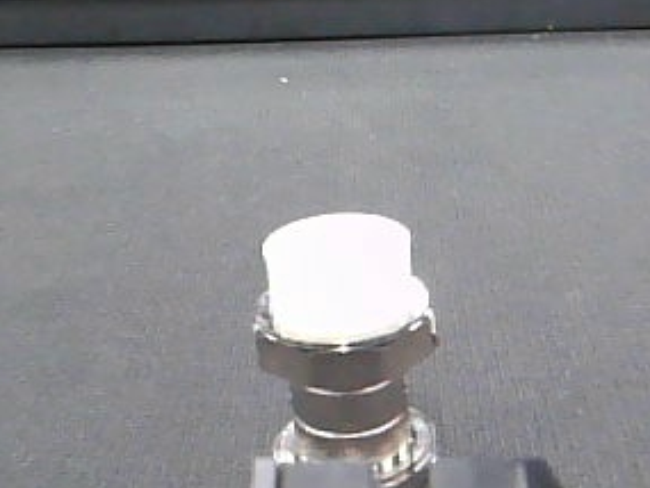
[request] How long would a straight line from the spot at x=363, y=165 to the spot at x=541, y=345 be (centimeters)? Round it.
[reply] 23 centimetres.
[request] Distance, the spot at x=151, y=477 to the spot at x=450, y=395 (centimeters)? Round it.
[reply] 11 centimetres.
[request] i need the depth for the spot at x=541, y=345
Give it in centimeters. Round it.
[reply] 44 centimetres.
[request] Is it more than 40 centimetres from the camera to the spot at x=190, y=28?
[reply] Yes.
[request] Give the depth of the spot at x=151, y=477 relative to the camera. Give it in centimeters. Round it.
[reply] 39 centimetres.
[request] Straight-line distance, the spot at x=190, y=28 to the spot at x=591, y=217 (centimeters)? Round it.
[reply] 45 centimetres.
